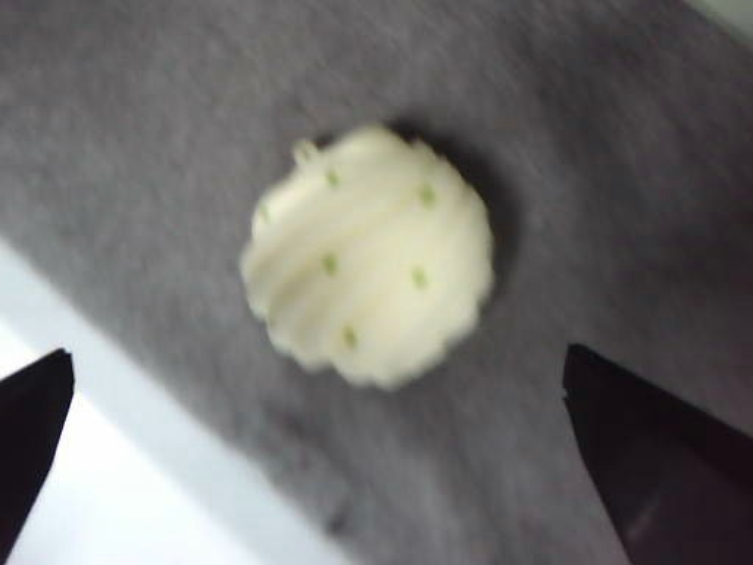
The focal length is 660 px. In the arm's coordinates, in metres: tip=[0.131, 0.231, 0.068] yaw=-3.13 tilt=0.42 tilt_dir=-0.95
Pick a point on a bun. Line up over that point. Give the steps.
Bun: pixel (368, 253)
Spot straight below the gripper: (347, 342)
Gap right in the picture ≈ 0.004 m
Gap up in the picture ≈ 0.020 m
Picture right, in the arm's axes = (cos(yaw), sin(yaw)) = (cos(-3.13), sin(-3.13)) = (-1.000, -0.012)
Picture up, in the arm's axes = (-sin(yaw), cos(yaw)) = (0.012, -1.000)
Move = gap right * picture right + gap up * picture up = 0.004 * (-1.000, -0.012) + 0.020 * (0.012, -1.000) = (-0.004, -0.020) m
Goal = tip + move = (0.131, 0.231) + (-0.004, -0.020) = (0.127, 0.211) m
Length of the move = sqrt((-0.004)^2 + (-0.020)^2) = 0.02040 m
Lined up before moving (within 0.02 m)? 0.02040 >= 0.02, so no
